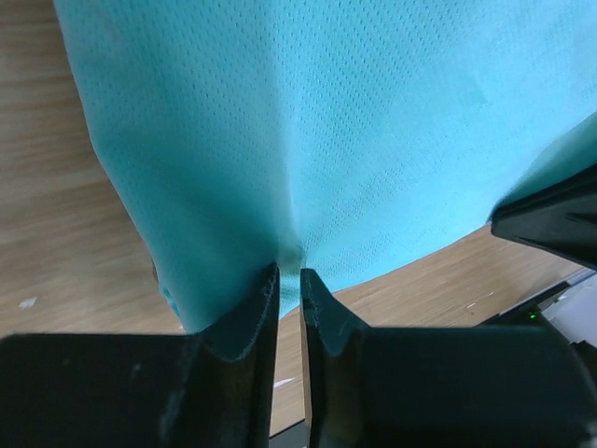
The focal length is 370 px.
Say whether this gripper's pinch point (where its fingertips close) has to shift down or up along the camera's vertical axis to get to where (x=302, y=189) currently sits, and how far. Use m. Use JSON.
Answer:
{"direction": "up", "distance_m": 0.030}

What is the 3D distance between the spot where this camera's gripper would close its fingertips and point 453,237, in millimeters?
107

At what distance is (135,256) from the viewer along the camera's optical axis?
11.5 centimetres

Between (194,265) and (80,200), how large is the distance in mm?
39

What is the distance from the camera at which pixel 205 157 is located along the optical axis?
97 millimetres

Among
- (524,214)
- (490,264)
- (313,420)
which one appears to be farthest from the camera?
(490,264)

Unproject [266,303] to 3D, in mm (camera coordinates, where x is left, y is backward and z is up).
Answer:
(9, -101, -21)

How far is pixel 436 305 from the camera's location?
1.021 ft

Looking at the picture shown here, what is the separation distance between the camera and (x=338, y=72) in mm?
96

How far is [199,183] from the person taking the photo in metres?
0.10

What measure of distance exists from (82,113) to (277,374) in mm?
212

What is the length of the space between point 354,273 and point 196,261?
3.37 inches

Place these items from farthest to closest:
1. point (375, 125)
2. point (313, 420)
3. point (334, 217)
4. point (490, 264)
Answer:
1. point (490, 264)
2. point (334, 217)
3. point (375, 125)
4. point (313, 420)

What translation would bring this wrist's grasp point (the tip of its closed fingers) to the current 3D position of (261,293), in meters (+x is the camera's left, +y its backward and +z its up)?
(0.008, 0.039, -0.002)

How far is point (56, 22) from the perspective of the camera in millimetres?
66

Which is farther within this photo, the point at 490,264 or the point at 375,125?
the point at 490,264

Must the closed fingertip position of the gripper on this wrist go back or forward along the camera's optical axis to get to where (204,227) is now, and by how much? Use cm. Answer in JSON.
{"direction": "back", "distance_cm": 3.7}

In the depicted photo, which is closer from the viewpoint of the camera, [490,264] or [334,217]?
[334,217]

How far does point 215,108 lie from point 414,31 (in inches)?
2.20

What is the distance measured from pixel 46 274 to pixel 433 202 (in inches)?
5.93

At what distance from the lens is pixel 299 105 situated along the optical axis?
98mm

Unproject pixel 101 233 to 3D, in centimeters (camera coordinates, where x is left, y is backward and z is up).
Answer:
(5.6, -10.3, -0.2)

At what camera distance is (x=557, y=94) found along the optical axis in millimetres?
146

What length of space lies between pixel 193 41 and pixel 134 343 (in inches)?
2.56

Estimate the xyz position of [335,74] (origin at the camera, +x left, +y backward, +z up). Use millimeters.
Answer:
(-9, -96, 40)

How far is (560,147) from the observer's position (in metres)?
0.18
